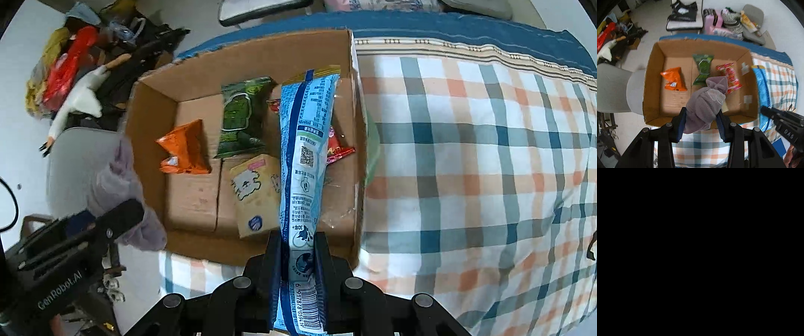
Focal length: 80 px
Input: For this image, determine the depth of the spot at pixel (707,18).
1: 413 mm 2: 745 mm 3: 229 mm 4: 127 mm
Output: 2
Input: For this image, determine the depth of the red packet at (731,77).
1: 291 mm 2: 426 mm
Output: 1
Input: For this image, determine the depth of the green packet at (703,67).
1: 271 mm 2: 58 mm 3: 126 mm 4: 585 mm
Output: 1
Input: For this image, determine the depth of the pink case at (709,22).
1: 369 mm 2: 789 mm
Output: 2
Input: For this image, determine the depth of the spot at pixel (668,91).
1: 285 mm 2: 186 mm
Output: 1
